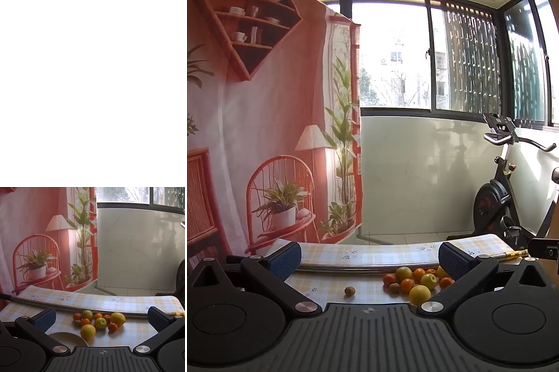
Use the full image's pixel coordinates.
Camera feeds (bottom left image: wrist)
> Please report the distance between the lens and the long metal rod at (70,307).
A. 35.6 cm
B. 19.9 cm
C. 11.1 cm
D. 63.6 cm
D
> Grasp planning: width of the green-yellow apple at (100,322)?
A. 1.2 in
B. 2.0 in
B
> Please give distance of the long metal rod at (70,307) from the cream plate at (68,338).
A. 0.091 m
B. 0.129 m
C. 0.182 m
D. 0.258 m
C
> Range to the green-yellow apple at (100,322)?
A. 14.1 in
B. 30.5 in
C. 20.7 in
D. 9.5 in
C
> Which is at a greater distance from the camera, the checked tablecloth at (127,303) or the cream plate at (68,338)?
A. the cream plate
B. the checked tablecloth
B
